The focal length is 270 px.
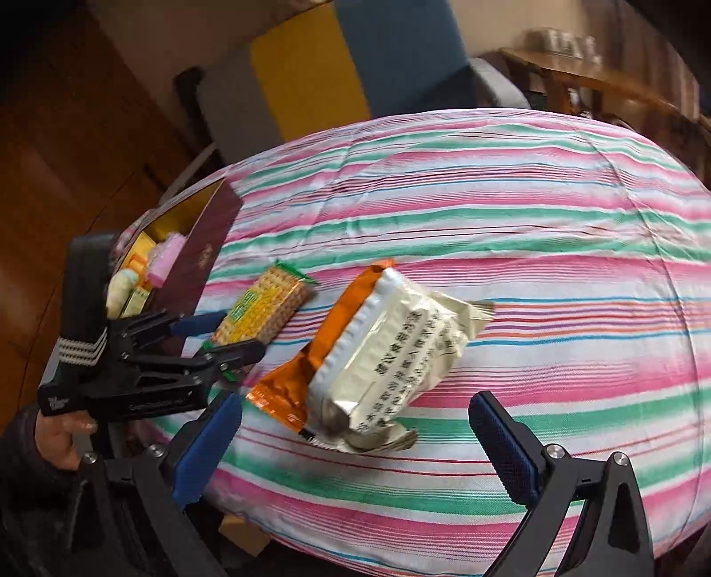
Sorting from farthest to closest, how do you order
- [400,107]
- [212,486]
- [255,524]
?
[400,107] → [212,486] → [255,524]

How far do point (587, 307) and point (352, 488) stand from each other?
0.614 feet

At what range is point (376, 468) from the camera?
13.3 centimetres

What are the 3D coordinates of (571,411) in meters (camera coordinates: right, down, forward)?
(0.121, 0.056, 0.109)

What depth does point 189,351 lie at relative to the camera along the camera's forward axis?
0.790 ft

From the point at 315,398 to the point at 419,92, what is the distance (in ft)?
3.122

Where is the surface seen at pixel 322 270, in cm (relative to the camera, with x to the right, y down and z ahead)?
(-2.8, -3.5, 23.1)

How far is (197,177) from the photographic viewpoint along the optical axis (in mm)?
1066

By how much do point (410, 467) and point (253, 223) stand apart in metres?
0.319

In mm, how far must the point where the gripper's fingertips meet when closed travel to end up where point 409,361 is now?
31

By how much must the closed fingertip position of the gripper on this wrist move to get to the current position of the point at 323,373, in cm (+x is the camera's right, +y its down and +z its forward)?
(-1.5, -1.0, -1.3)

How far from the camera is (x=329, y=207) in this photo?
281mm

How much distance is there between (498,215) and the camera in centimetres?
19.9

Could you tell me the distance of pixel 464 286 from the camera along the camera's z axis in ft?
0.579

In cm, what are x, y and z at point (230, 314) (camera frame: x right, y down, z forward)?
(-10.6, 0.2, 21.6)

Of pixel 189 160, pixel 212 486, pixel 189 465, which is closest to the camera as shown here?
pixel 189 465

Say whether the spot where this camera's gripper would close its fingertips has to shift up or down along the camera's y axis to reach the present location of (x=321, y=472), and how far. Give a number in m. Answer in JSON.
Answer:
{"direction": "down", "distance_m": 0.058}

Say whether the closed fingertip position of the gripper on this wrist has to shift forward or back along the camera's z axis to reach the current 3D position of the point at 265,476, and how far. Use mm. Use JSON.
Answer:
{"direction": "forward", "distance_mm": 21}

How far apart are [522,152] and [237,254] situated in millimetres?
355

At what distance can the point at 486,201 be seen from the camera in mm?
211

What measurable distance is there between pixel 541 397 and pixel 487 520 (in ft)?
0.243

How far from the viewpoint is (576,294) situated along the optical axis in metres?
0.141

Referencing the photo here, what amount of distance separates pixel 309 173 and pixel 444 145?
18.3cm

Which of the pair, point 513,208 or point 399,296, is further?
point 513,208

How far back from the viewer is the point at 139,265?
1.183ft

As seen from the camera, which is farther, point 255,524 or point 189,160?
point 189,160

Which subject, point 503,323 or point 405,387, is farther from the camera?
point 503,323
